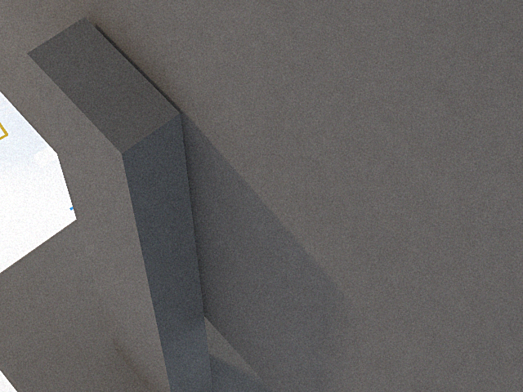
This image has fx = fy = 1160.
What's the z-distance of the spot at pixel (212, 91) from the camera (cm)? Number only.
36.2
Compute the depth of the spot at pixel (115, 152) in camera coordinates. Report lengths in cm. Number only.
39.1
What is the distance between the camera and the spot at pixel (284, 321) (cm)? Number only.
44.7
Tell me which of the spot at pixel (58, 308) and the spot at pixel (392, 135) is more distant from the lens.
spot at pixel (58, 308)
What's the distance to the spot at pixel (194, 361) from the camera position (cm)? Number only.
57.2
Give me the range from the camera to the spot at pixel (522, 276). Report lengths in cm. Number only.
27.2
